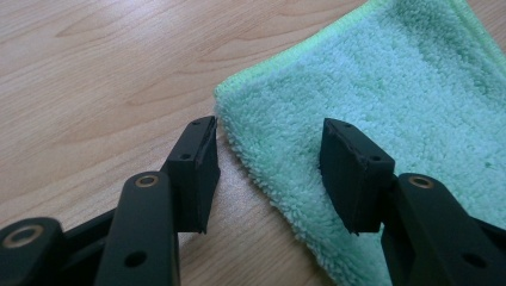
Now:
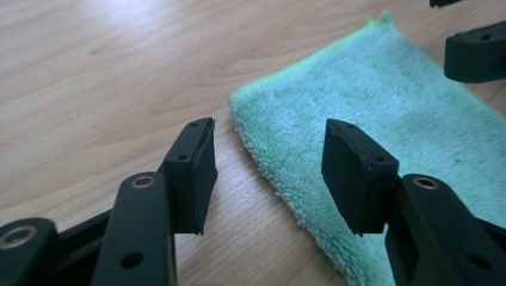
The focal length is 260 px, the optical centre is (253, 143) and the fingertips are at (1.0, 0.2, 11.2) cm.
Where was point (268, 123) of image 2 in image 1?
[260, 124]
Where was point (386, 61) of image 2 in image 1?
[408, 41]
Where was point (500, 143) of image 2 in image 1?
out of view
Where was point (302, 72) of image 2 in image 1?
[305, 54]
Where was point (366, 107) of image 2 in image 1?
[379, 99]
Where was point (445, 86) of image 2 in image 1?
[477, 74]
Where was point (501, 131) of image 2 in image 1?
out of view
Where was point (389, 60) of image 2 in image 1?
[412, 40]
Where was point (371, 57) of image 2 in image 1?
[392, 35]
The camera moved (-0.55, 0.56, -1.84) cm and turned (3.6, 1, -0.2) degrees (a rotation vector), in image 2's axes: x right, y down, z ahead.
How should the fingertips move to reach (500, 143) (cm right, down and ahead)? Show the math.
Same point in image 1: out of view, so can't triangulate
Depth ≈ 12.5 cm
Right of the camera = (x − centre x) × depth / focal length = (500 − 253) × 12.5 / 260 = 11.9 cm
Down from the camera = (y − centre y) × depth / focal length = (143 − 143) × 12.5 / 260 = 0.0 cm
From the fingertips = (right, down, depth) − fingertips = (11.9, 0.0, 12.5) − (1.0, 0.2, 11.2) = (10.9, -0.2, 1.3) cm
Between the fingers? no
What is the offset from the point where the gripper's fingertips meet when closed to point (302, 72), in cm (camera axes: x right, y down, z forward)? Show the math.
Same point in image 1: (305, 54)
Lens distortion: small
Without the rotation = (305, 54) rotated by (-3.6, -1, 0.2) degrees = (300, 72)
Parallax in x = 300 − 302 = -2 px, too small to triangulate
Depth ≈ 13.8 cm
Right of the camera = (x − centre x) × depth / focal length = (302 − 253) × 13.8 / 260 = 2.6 cm
Down from the camera = (y − centre y) × depth / focal length = (72 − 143) × 13.8 / 260 = -3.8 cm
From the fingertips = (right, down, depth) − fingertips = (2.6, -3.8, 13.8) − (1.0, 0.2, 11.2) = (1.6, -4.0, 2.6) cm
Between the fingers? no
